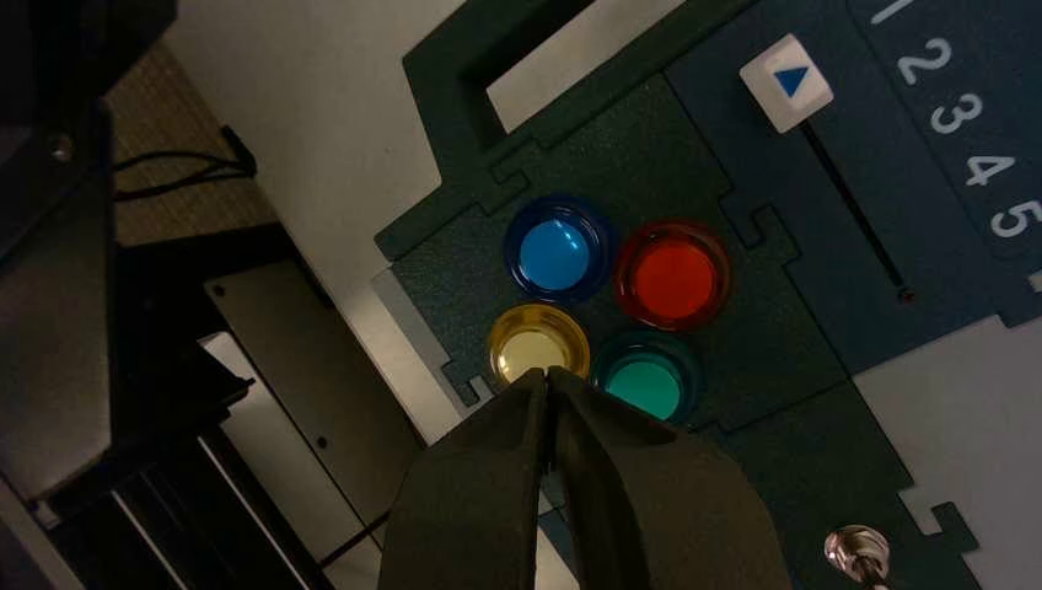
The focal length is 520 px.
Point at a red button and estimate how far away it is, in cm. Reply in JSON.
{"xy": [671, 274], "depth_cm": 14.1}
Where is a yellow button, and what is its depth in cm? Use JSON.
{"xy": [538, 342], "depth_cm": 15.7}
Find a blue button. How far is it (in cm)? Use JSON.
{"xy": [556, 252], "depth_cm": 14.8}
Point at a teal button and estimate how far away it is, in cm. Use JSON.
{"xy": [644, 385], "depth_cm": 15.0}
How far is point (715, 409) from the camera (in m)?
0.155
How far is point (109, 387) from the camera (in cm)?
18.7
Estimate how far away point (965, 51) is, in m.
0.120
